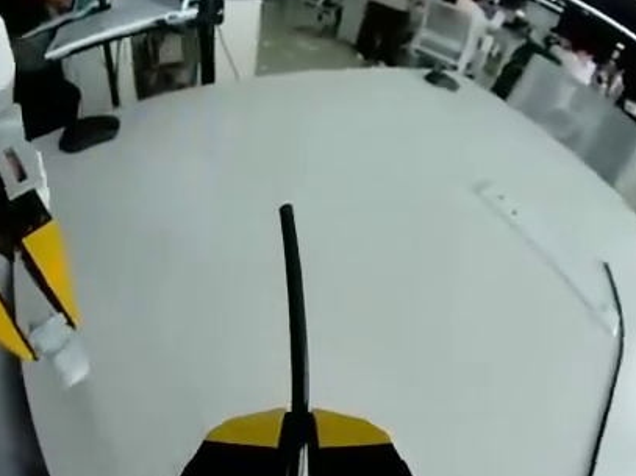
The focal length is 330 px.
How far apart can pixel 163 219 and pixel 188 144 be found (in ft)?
0.474

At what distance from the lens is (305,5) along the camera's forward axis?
379.8 centimetres

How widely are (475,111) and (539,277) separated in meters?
0.516

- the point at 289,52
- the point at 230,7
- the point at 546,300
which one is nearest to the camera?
the point at 546,300

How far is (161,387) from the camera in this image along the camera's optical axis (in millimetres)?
200

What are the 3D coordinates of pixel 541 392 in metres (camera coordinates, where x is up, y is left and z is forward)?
(-0.143, -0.219, 0.238)

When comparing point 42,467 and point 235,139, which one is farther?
point 235,139

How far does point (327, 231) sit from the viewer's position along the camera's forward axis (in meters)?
0.334

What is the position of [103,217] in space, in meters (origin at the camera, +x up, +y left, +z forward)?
(0.024, 0.225, 0.297)

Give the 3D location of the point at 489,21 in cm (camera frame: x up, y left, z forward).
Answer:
(205.8, -168.7, 232.9)

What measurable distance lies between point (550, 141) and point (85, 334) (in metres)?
1.056

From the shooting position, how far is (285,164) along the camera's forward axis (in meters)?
0.403

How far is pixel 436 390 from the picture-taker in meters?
0.233

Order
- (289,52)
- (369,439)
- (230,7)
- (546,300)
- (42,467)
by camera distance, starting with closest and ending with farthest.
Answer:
(369,439)
(42,467)
(546,300)
(230,7)
(289,52)

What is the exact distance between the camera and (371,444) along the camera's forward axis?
3.00 inches

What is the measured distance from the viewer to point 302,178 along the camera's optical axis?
0.387m

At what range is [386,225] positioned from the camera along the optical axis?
0.356 m

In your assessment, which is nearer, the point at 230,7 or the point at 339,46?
the point at 230,7

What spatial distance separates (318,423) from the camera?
91 millimetres

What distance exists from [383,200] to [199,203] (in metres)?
0.209

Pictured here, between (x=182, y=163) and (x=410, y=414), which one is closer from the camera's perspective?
(x=410, y=414)

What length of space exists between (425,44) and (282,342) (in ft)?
8.997

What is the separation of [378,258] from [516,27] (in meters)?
4.902
